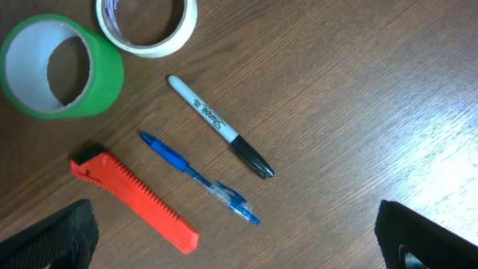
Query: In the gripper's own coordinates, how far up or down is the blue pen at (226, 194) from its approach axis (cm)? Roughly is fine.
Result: down by 12 cm
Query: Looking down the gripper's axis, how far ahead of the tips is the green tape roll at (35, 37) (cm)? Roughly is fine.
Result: 20 cm
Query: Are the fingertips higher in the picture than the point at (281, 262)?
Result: yes
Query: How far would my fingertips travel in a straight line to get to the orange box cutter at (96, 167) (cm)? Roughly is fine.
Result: 23 cm
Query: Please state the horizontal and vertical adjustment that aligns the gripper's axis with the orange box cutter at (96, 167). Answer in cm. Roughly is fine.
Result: left by 14 cm and down by 10 cm
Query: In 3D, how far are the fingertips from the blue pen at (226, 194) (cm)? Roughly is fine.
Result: 20 cm
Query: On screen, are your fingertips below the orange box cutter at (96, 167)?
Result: yes
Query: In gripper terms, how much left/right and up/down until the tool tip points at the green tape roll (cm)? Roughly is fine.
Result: left by 19 cm and up by 2 cm
